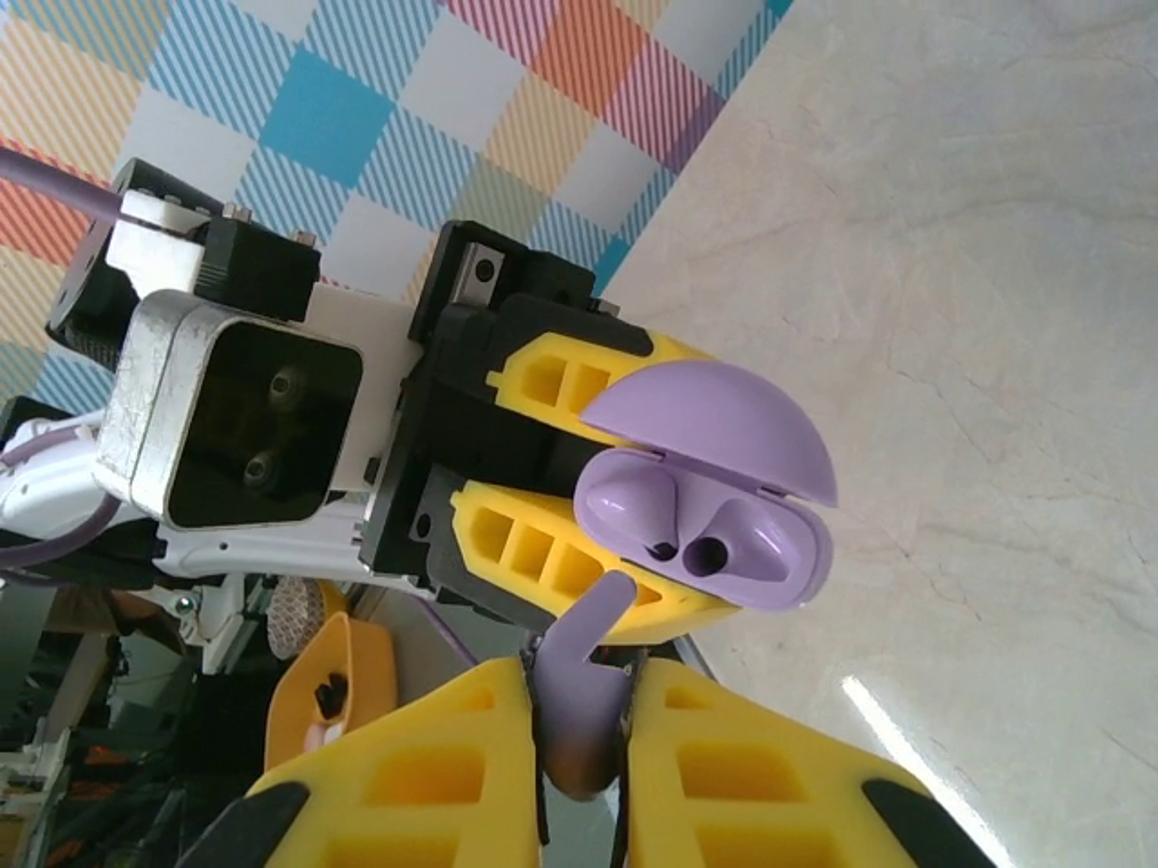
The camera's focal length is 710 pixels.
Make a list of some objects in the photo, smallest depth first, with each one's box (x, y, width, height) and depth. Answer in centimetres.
1. colorful checkered cloth: [0, 0, 791, 412]; 68.5 cm
2. yellow plastic bin: [264, 611, 134, 159]; 88.0 cm

